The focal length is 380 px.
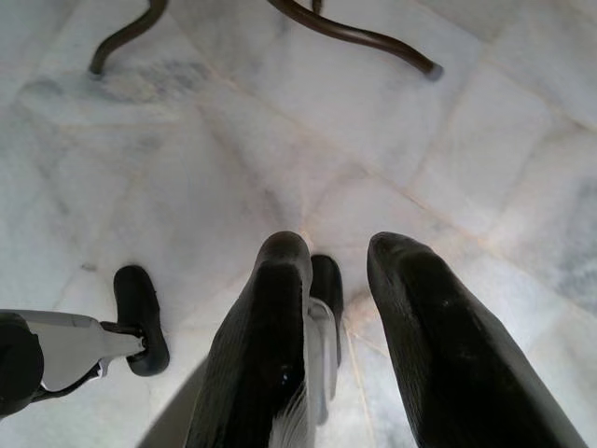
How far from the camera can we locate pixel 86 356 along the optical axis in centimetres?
46.1

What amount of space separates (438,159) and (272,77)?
0.328 m

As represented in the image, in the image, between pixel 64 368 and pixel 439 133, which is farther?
pixel 439 133

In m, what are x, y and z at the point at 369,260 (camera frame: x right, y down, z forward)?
(0.019, 0.011, 0.102)

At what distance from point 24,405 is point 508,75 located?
31.53 inches

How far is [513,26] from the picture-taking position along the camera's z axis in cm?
64.6

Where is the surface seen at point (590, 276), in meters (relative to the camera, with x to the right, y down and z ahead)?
(0.468, 0.090, 0.599)

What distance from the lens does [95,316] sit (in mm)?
695

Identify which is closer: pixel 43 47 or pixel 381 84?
pixel 381 84

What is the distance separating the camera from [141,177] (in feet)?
2.304

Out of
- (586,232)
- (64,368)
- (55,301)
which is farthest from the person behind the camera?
(55,301)

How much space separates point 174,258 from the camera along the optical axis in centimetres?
68.1

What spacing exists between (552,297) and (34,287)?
920 millimetres

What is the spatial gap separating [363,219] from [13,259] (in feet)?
2.205

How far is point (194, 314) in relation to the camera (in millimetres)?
670

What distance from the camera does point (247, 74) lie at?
0.691 metres

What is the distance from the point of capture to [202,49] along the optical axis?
2.320 ft
